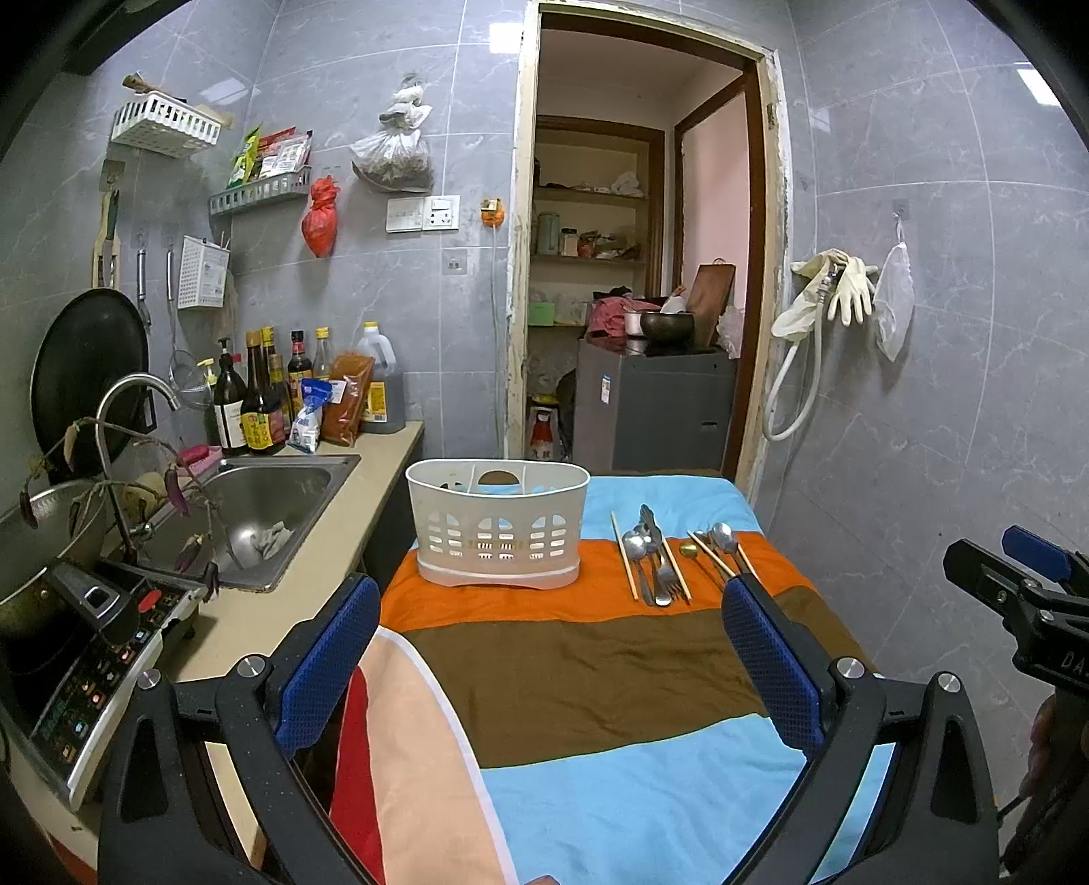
Were the photo reflected across its horizontal midline, where would the steel sink located at (271, 503) end up, right or left?
left
In a horizontally flipped, selfie-style version of this photo, is the steel sink located at (271, 503) on the right or left?
right
